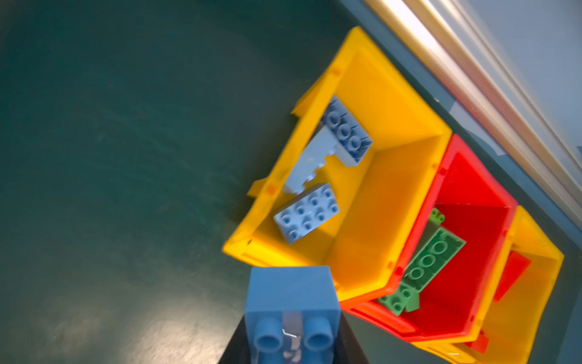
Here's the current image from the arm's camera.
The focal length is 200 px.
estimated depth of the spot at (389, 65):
15.5 centimeters
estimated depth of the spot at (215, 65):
18.9 centimeters
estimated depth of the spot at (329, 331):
6.2 centimeters
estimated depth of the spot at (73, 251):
16.4 centimeters
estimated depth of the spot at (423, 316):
23.4 centimeters
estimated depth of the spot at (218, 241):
19.8 centimeters
